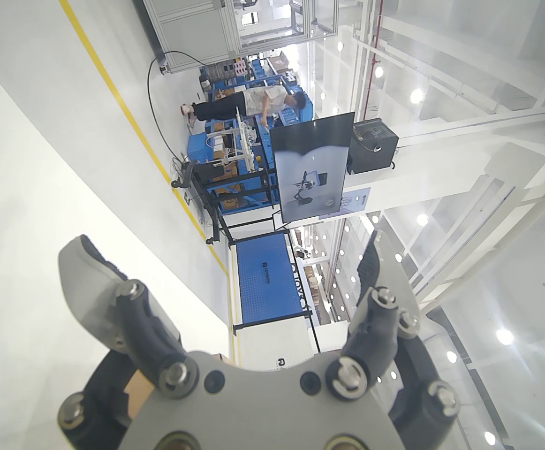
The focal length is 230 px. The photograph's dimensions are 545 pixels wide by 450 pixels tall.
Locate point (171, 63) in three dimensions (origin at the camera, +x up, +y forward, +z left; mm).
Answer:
(1874, 2469, 1161)

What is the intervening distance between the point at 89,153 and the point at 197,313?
1.120m

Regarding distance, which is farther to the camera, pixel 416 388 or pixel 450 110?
pixel 450 110

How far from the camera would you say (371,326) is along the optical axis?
0.070 m

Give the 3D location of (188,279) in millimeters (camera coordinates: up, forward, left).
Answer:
(-514, 2071, 788)

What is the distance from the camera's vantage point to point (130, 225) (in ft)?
4.508

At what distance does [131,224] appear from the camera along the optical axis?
54.54 inches

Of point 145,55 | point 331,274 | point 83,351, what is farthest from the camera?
point 331,274

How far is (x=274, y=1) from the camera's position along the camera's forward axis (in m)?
3.112

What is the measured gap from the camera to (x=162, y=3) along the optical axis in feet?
6.771

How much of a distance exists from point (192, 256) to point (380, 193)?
254.1cm

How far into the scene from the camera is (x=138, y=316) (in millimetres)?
66

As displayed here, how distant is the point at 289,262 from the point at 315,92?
4.384 metres

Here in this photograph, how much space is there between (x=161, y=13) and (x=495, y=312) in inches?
243.48

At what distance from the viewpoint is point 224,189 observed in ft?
9.864

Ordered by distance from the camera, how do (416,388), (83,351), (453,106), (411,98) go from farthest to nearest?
(411,98), (453,106), (83,351), (416,388)

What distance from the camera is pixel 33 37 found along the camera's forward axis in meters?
0.849

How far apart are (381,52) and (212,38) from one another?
304.1cm

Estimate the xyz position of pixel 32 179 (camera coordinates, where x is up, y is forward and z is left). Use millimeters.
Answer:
(50, 221, 263)

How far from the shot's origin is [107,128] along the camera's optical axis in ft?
4.308

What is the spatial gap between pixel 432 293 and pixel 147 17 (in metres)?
6.149

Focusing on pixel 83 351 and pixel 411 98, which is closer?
pixel 83 351

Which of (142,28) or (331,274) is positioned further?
(331,274)
